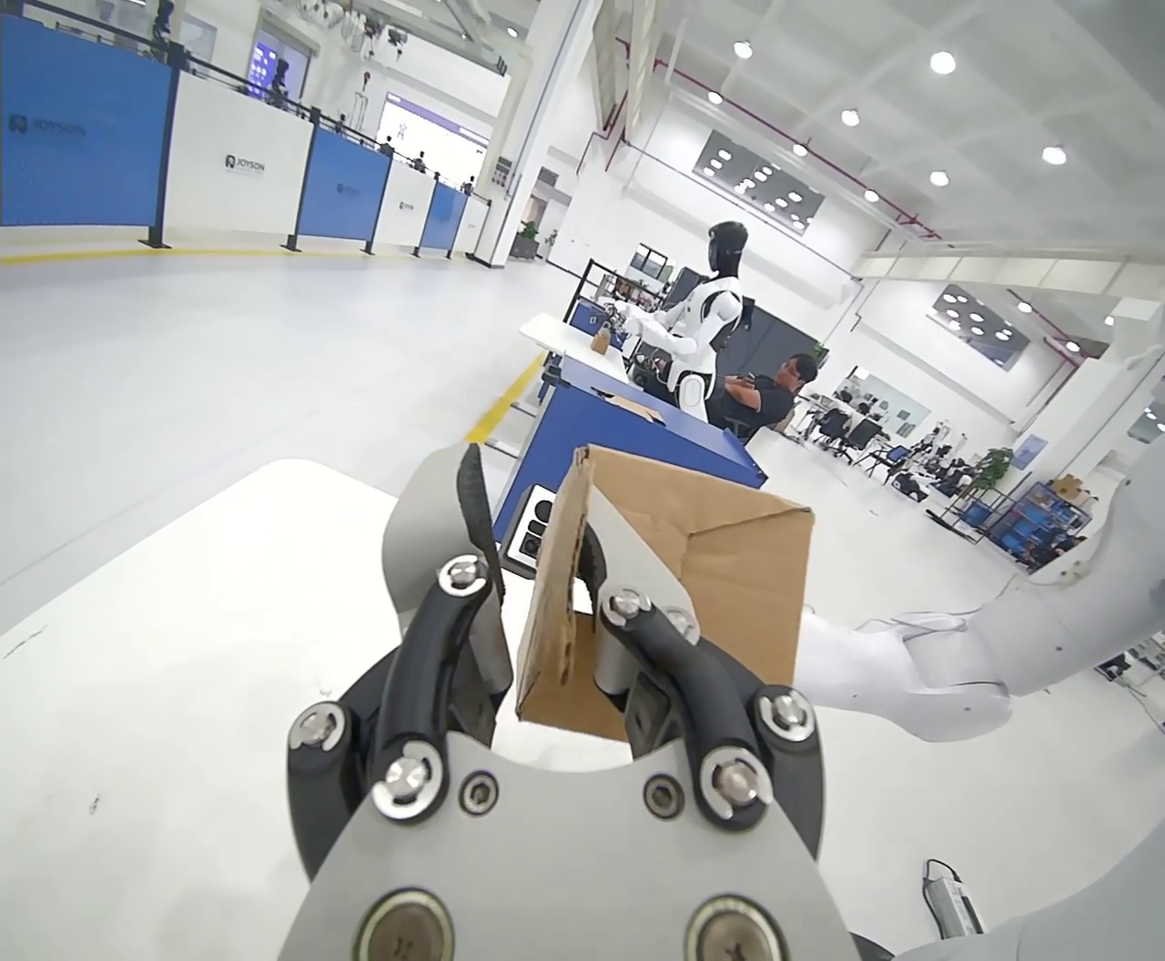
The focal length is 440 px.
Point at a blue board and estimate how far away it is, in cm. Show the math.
Pixel: (346, 175)
Edges: (334, 237), (354, 142)
Apparent size = √((354 - 334)² + (237 - 142)²) = 97 px
Actual size ≈ 85.5 cm
Depth = focal length · actual size / apparent size = 440 · 85.5 / 97 = 387.8 cm
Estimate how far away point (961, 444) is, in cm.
688.5
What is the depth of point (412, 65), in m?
5.666
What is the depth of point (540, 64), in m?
5.440
